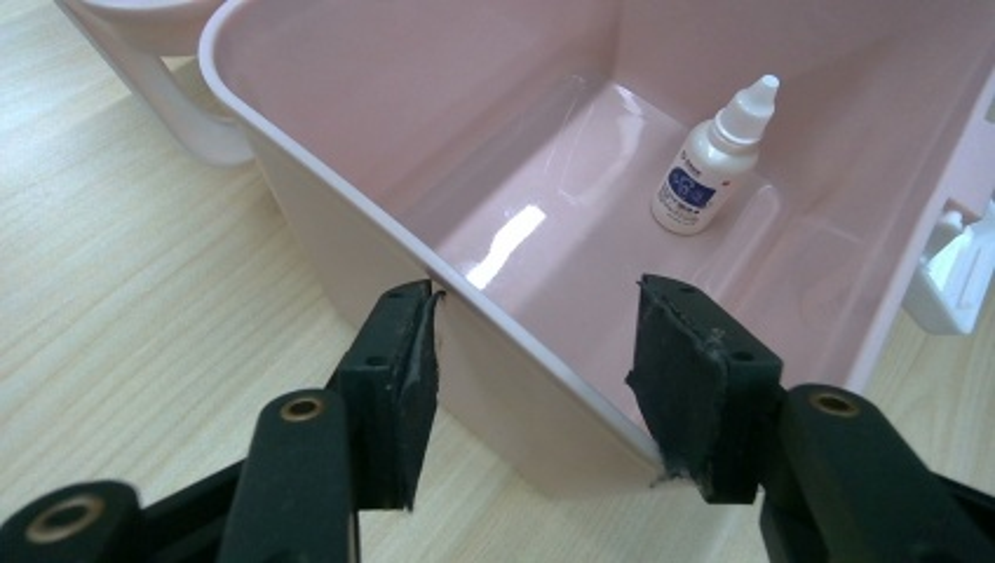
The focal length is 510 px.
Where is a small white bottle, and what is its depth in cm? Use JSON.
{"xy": [719, 151], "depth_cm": 20.8}
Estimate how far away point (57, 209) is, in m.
0.231
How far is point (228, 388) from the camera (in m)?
0.204
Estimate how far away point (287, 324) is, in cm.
21.7
